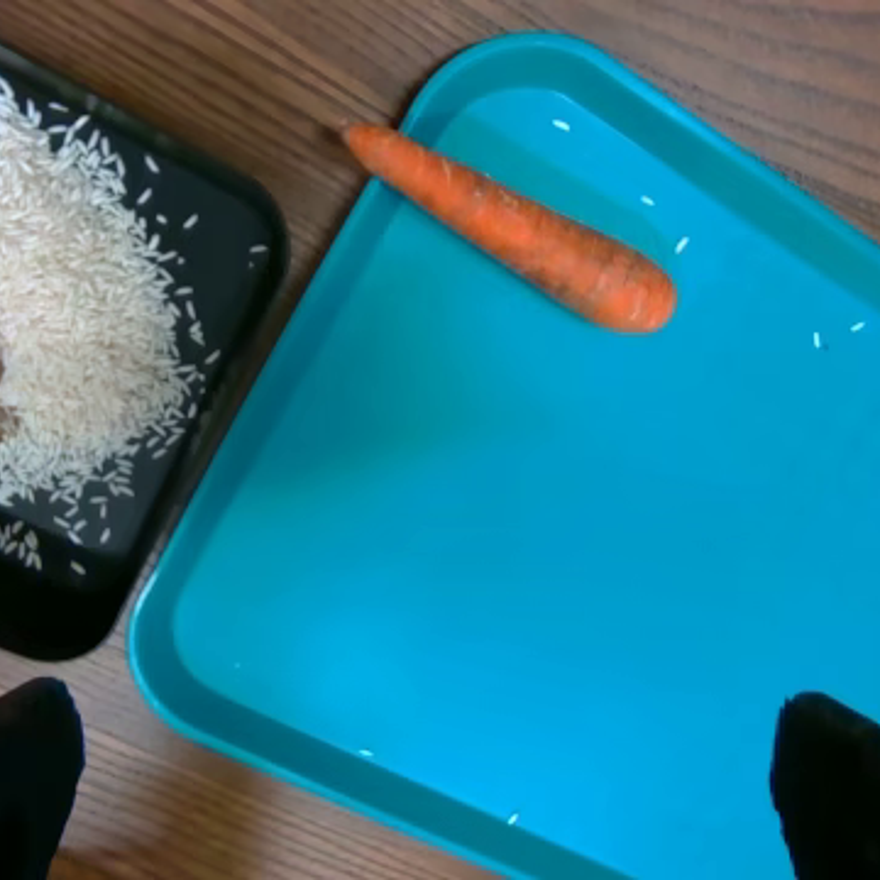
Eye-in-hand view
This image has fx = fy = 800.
**Is the orange carrot at column 587, row 270 right of the gripper or left of it?**
Right

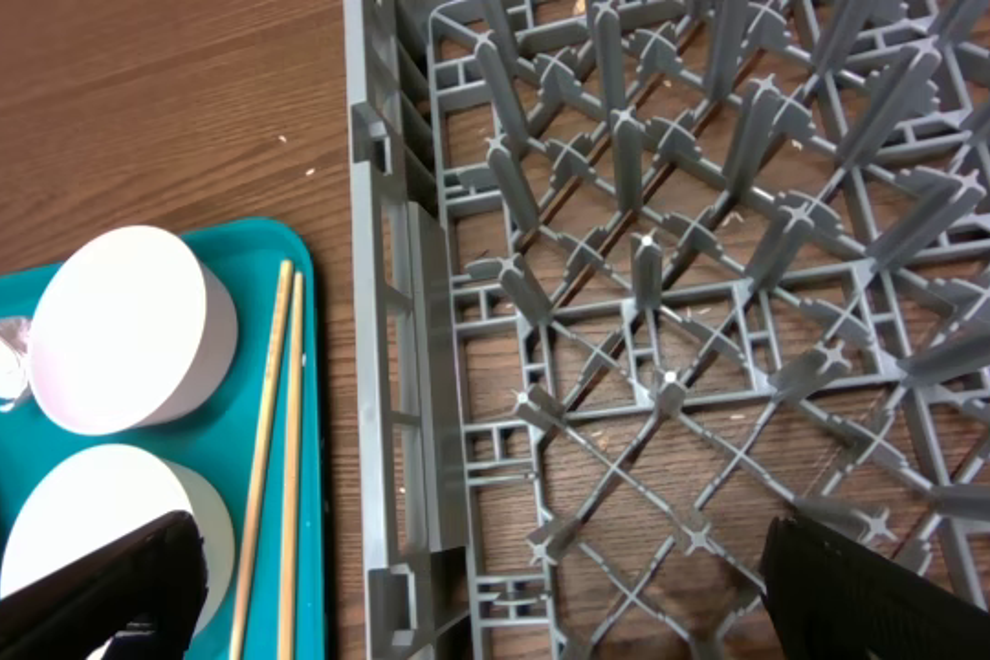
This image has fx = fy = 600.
**Is the white bowl at column 132, row 330 right of the gripper or left of it?**
Left

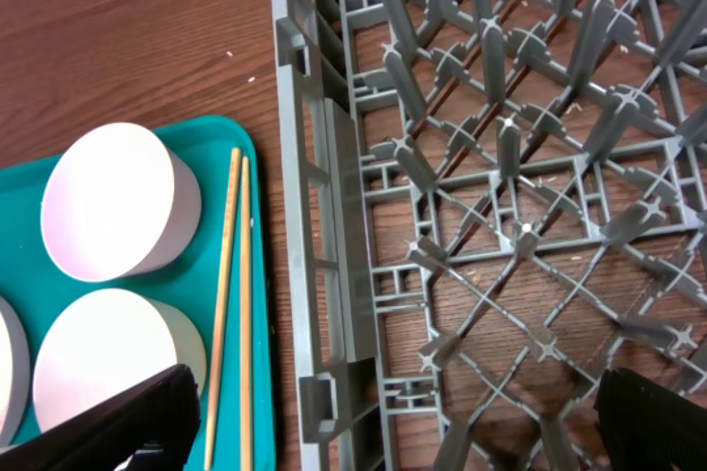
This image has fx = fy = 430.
**Is the white bowl at column 121, row 203 right of the gripper or left of it?**
Left

